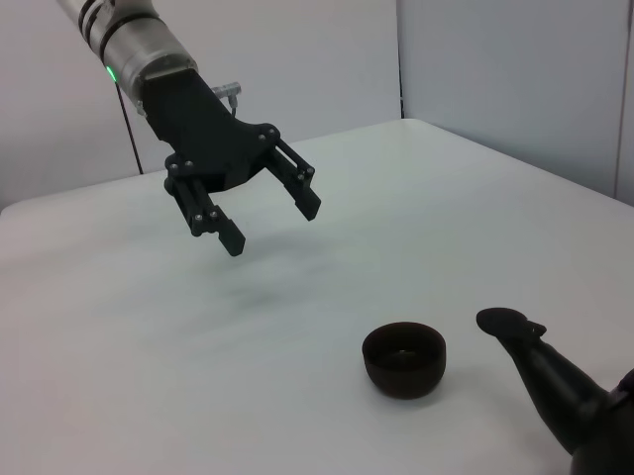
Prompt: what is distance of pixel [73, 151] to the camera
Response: about 0.79 meters

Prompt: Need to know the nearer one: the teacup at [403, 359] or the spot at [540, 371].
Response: the spot at [540, 371]

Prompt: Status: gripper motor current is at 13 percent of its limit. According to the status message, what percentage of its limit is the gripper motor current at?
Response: The gripper motor current is at 13 percent of its limit.

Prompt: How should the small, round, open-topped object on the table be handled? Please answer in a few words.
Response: Grip it gently and keep it upright.

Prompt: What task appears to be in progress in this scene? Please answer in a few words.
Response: Possibly tabletop manipulation of a cup.

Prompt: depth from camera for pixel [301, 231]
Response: about 0.60 meters

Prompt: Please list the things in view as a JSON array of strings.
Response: ["robot arm with a two-fingered gripper", "dark cup or bowl", "white table", "pale wall panels", "dark object at the lower right edge"]

